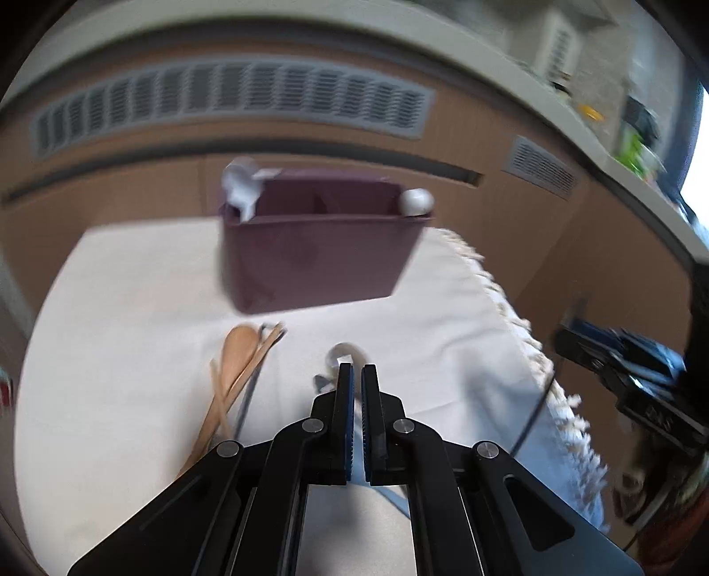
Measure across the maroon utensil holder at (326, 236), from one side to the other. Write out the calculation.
Physical size ≈ 13.5 cm
Opposite edges: (317, 170), (333, 303)
Size in the image = √((333 - 317)² + (303 - 170)²) = 134 px
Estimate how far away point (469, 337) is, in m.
0.29
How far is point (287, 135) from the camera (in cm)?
29.1
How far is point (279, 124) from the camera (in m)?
0.28
